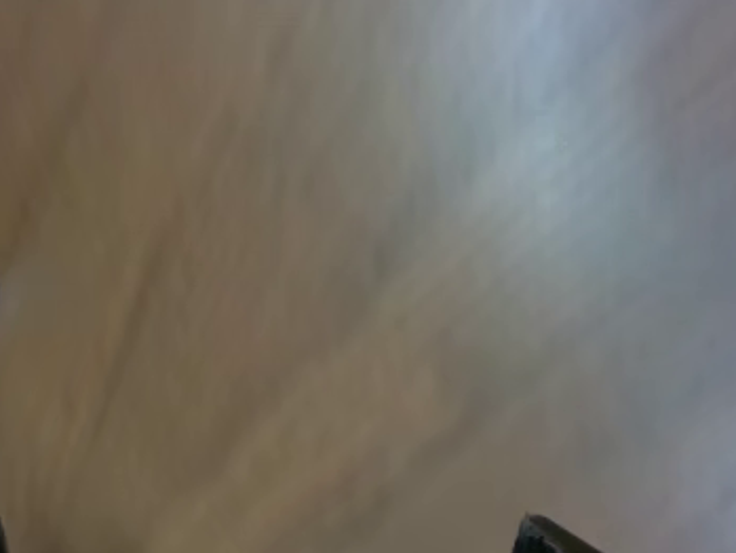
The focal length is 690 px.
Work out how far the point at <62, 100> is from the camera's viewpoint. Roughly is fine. Around 0.38m.
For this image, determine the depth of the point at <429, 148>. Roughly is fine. Maybe 0.31m.
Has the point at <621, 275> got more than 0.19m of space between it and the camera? yes
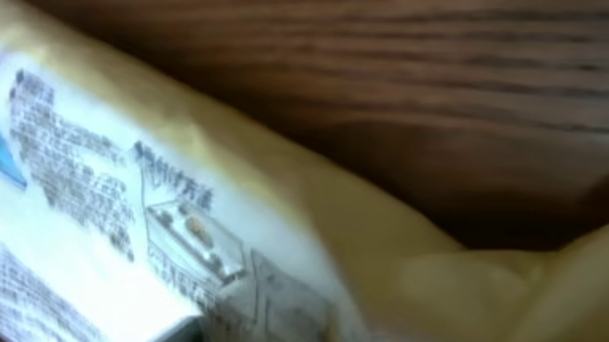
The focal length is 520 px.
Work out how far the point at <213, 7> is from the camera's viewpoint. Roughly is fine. Around 0.13m.
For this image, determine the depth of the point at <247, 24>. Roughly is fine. Maybe 0.12m.
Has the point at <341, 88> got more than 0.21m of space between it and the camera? no
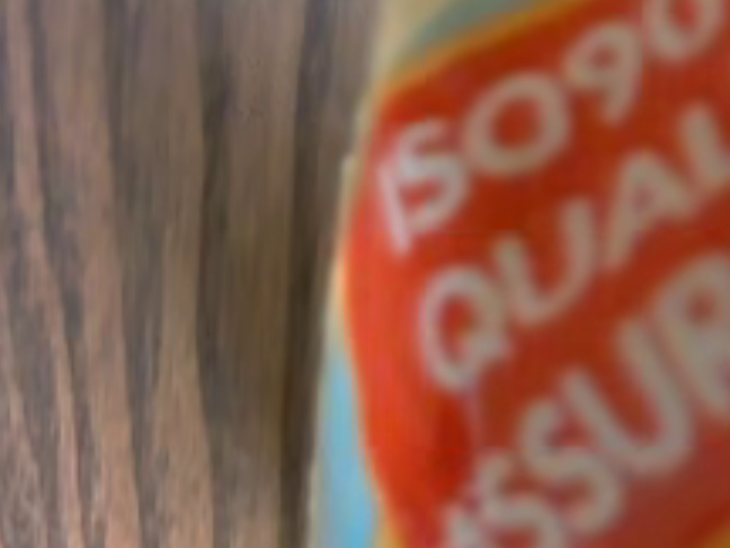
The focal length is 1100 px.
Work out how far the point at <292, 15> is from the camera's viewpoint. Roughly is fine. Around 0.10m.
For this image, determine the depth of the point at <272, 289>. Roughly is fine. Maybe 0.11m.
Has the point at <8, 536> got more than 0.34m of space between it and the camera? no
